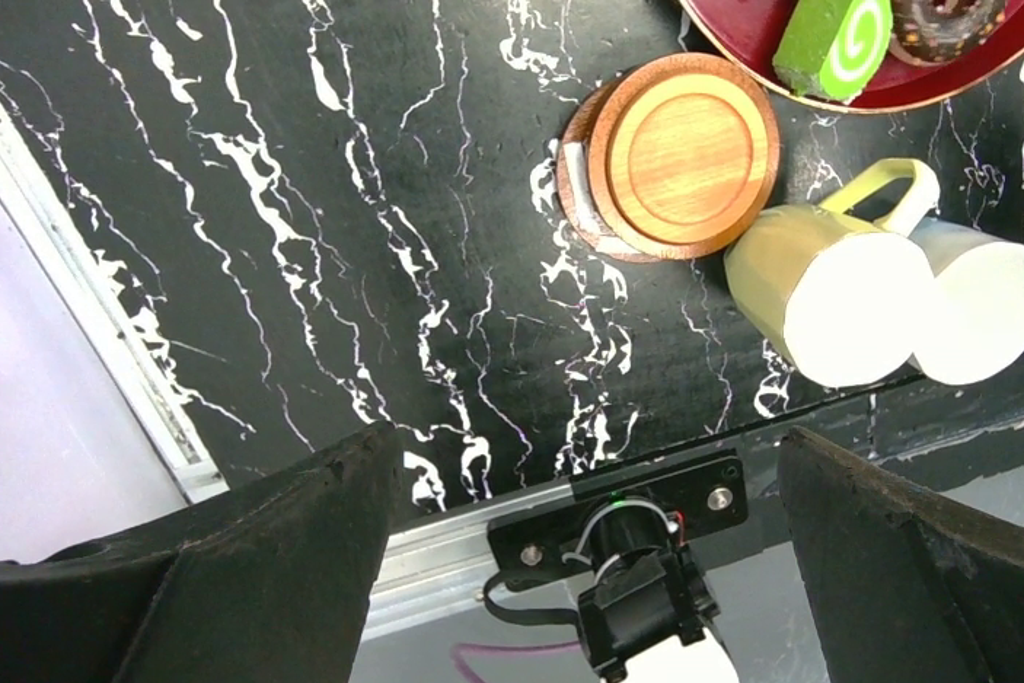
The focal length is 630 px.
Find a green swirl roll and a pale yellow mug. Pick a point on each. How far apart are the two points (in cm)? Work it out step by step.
Green swirl roll: pixel (838, 32), depth ~ 31.4 cm
Pale yellow mug: pixel (829, 270), depth ~ 30.0 cm
Gap across the image ~ 12.2 cm
Depth gap = 31.4 - 30.0 = 1.4 cm
Distance = sqrt(gap across the image**2 + depth gap**2) = sqrt(12.2**2 + 1.4**2) = 12.3 cm
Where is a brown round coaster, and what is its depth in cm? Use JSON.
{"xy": [589, 226], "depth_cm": 37.1}
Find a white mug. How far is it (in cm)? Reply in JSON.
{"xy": [988, 319], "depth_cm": 36.1}
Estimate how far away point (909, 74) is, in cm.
37.3
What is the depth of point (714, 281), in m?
0.42
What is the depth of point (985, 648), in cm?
6.9
